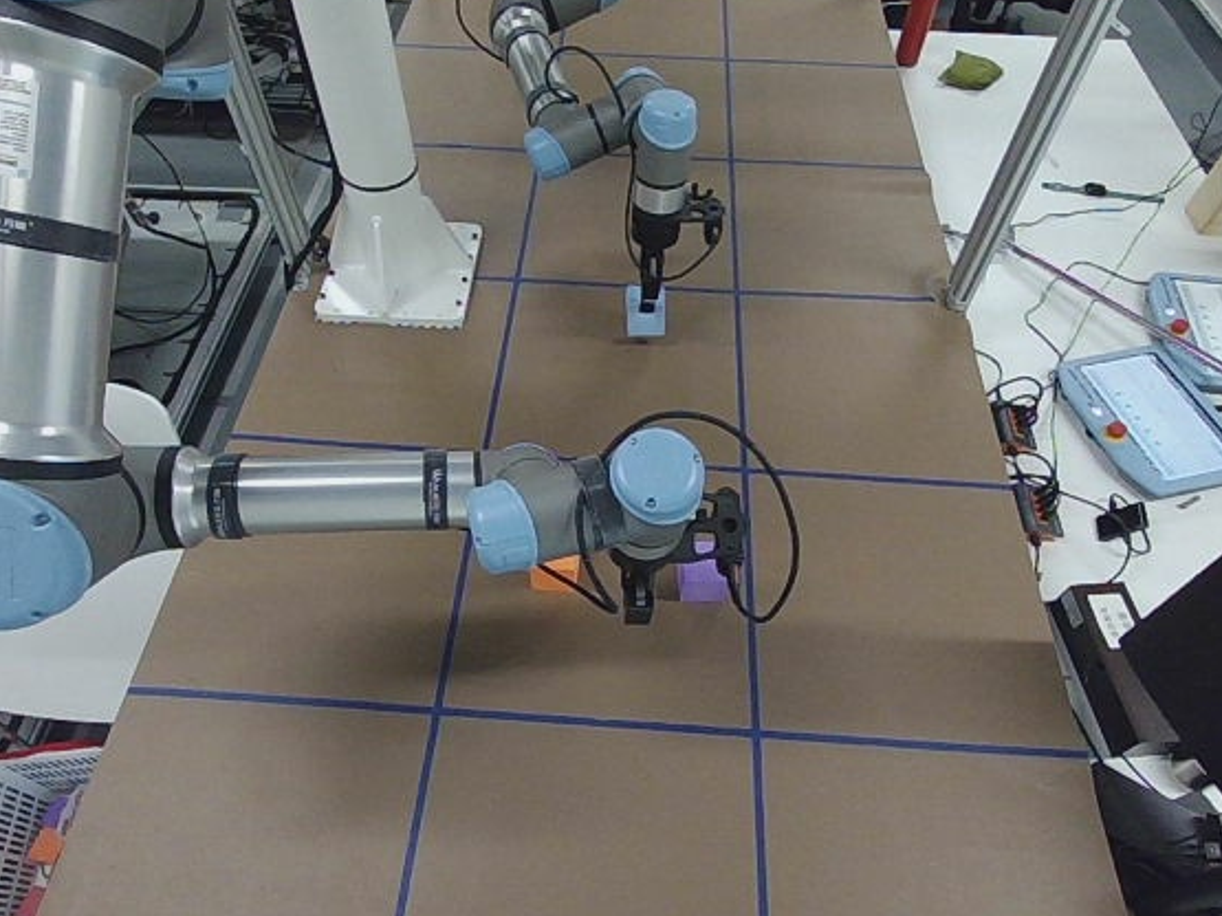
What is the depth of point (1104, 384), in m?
1.443
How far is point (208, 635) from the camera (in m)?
1.078
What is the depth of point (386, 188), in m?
1.268
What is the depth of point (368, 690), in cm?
103.4
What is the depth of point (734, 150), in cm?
171.4
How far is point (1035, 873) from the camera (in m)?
0.913
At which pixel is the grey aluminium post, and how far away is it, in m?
(1046, 122), 1.137 m
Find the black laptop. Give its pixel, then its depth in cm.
(1216, 661), 87.7 cm
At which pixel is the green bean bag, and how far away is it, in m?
(967, 69), 2.038 m
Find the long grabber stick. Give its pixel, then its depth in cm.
(1035, 260), 165.5 cm
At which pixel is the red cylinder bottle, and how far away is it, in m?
(925, 1), 1.970 m
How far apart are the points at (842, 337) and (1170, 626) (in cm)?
66.4
